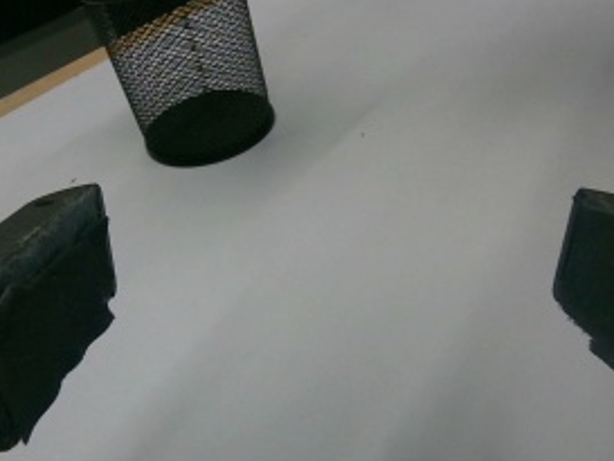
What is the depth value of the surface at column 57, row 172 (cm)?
30.0 cm or so.
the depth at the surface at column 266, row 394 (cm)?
Depth: 16.3 cm.
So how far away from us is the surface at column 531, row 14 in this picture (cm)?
37.1 cm, roughly.
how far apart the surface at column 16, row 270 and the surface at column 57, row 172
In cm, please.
Around 26.0 cm, point to point.
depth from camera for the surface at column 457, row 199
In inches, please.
8.8 in or so.
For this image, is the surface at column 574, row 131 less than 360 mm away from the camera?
yes
